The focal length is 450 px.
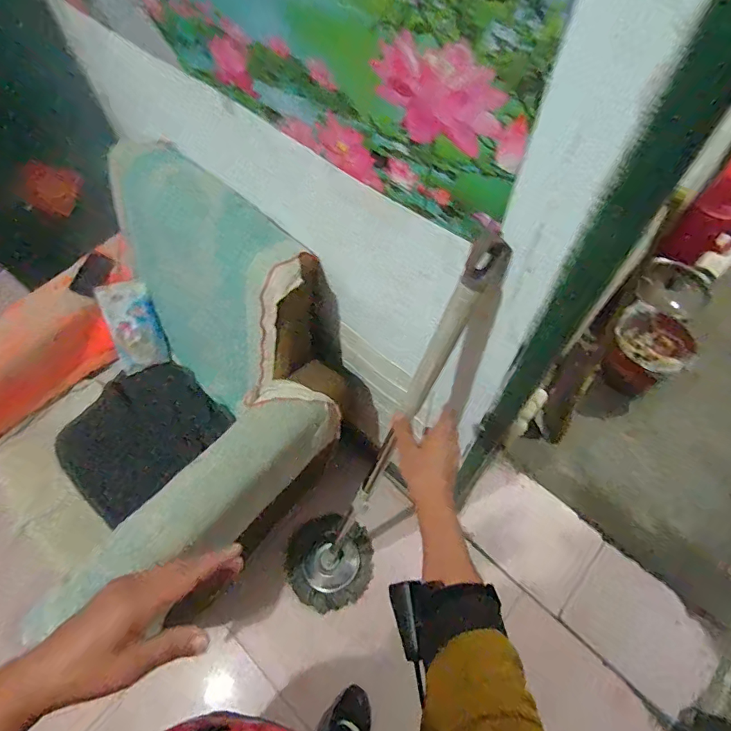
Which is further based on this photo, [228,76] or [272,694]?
[272,694]

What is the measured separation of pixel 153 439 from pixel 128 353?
21.4 cm

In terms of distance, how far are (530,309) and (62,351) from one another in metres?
1.03

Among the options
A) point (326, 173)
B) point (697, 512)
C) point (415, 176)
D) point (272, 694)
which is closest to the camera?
point (415, 176)

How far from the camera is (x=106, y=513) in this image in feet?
3.42

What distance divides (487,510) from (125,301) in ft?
3.56

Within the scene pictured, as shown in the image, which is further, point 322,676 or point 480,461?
point 480,461

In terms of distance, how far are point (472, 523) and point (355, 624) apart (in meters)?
0.41

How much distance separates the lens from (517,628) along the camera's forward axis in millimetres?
1170

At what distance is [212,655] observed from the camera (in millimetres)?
1113

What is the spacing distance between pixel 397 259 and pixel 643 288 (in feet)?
3.35

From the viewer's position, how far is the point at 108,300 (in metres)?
1.00

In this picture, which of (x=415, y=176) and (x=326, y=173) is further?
(x=326, y=173)

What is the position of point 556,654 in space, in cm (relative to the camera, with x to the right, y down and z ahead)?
(47.4, 71.6, 111.0)

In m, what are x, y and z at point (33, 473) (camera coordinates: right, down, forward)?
(-0.779, 0.254, 1.049)

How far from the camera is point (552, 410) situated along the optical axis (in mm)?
1371

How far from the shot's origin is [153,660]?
0.33 meters

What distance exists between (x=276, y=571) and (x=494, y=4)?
4.067 feet

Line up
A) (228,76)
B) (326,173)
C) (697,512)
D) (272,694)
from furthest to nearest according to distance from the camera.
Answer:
(697,512), (272,694), (326,173), (228,76)

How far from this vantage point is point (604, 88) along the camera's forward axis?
310 mm

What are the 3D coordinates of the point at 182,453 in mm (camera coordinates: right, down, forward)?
(-442, 213, 1080)

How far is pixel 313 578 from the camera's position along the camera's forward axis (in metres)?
1.19

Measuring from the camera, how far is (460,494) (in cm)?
130.0
